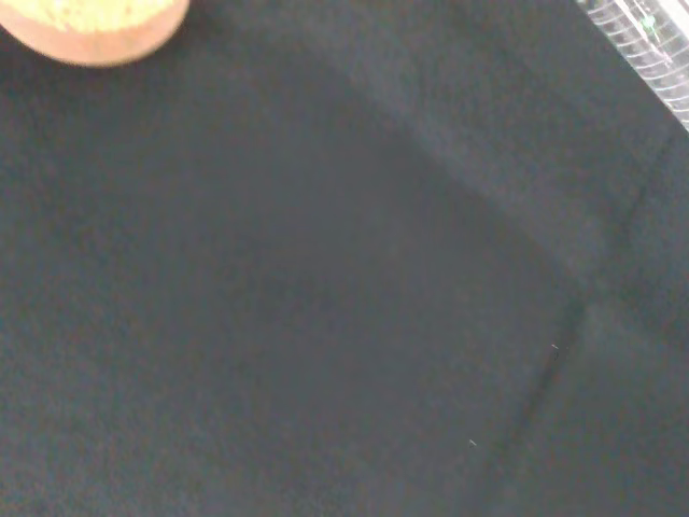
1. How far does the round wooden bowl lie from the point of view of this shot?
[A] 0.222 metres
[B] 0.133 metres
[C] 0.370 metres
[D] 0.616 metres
[A] 0.222 metres
